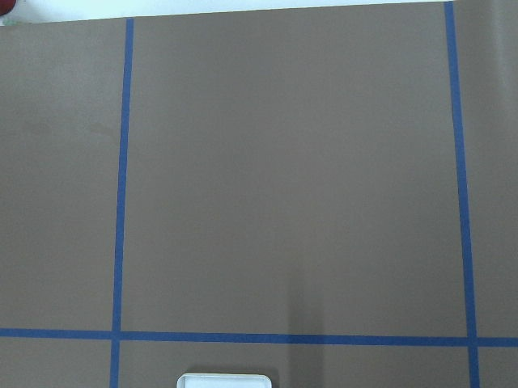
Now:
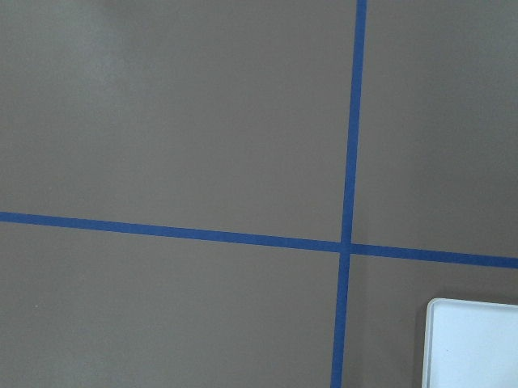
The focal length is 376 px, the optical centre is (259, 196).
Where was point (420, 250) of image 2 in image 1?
[175, 332]
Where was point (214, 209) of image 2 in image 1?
[10, 310]
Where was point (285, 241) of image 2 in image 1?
[67, 333]
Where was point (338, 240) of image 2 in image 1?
[110, 329]
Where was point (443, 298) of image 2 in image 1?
[194, 373]
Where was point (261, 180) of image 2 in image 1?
[46, 282]
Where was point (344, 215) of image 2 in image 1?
[114, 307]
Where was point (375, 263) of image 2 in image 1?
[139, 347]
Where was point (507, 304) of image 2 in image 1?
[246, 374]
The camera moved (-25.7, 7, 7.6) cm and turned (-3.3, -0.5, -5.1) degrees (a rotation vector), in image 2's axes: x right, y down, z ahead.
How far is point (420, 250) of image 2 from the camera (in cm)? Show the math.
Match in image 1: (175, 332)
Lens distortion: small
Without the rotation = (175, 332) rotated by (3.3, 0.5, 5.1) degrees = (169, 300)
Shift in x = 169 - 420 = -251 px
Pixels from centre = 169 - 259 = -90 px
Depth = (focal length · move right - pixels from centre · move ahead) / shift = (376 · (-25.7) - (-90) · 7.6) / (-251) = (-9663.2 - (-684)) / (-251) = -8979.2 / (-251) = 35.8 cm
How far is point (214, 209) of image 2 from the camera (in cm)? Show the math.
Match in image 1: (10, 310)
Lens distortion: small
Without the rotation = (10, 310) rotated by (3.3, 0.5, 5.1) degrees = (10, 264)
Shift in x = 10 - 214 = -204 px
Pixels from centre = 10 - 259 = -249 px
Depth = (focal length · move right - pixels from centre · move ahead) / shift = (376 · (-25.7) - (-249) · 7.6) / (-204) = (-9663.2 - (-1892.4)) / (-204) = -7770.8 / (-204) = 38.1 cm
